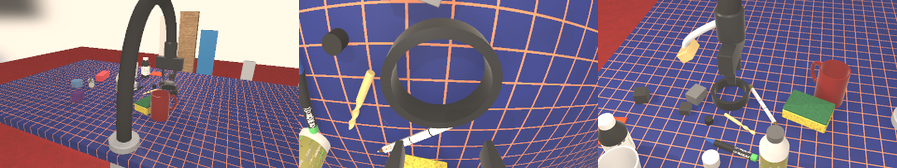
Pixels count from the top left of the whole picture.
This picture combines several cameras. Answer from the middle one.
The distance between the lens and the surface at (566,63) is 15 cm.
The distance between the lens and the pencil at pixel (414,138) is 19 cm.
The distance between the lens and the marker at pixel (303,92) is 14 cm.
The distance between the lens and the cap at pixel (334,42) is 11 cm.
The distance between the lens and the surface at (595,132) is 25 cm.
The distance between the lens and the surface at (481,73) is 15 cm.
